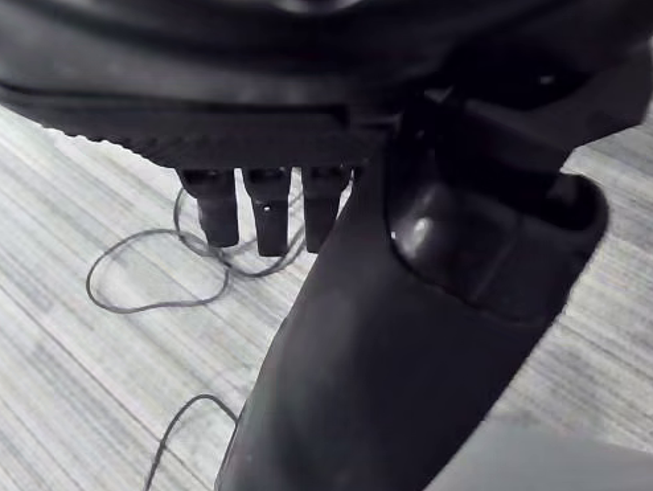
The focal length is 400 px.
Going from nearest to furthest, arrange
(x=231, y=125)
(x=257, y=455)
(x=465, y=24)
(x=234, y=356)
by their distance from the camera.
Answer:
1. (x=465, y=24)
2. (x=231, y=125)
3. (x=257, y=455)
4. (x=234, y=356)

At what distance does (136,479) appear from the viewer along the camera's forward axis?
616 mm

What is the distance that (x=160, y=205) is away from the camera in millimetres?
734

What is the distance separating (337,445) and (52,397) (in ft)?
2.53

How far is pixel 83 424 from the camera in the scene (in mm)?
647

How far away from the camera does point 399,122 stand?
5.9 cm

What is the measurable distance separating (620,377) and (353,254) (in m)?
0.63

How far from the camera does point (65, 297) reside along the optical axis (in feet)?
2.34

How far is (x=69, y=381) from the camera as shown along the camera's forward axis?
2.193 ft

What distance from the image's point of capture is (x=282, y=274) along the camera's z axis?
66.3 centimetres

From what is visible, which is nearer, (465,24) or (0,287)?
(465,24)

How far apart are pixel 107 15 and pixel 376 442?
0.254 feet

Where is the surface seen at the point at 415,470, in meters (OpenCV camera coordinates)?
(0.017, 0.042, 0.077)

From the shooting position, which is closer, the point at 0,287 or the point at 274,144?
the point at 274,144

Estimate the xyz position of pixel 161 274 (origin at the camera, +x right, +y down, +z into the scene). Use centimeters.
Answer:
(-28.6, 5.0, 69.6)

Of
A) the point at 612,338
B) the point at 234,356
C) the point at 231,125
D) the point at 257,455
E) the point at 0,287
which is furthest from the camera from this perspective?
the point at 0,287

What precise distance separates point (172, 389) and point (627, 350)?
66.0 centimetres

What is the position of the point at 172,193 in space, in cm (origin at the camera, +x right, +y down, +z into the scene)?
(-28.5, -9.6, 73.7)

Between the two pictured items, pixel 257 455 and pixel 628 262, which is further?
pixel 628 262

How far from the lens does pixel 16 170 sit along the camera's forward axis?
0.81 metres

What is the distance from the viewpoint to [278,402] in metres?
0.09

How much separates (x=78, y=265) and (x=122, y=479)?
0.36m

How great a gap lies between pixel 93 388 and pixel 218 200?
0.66 metres
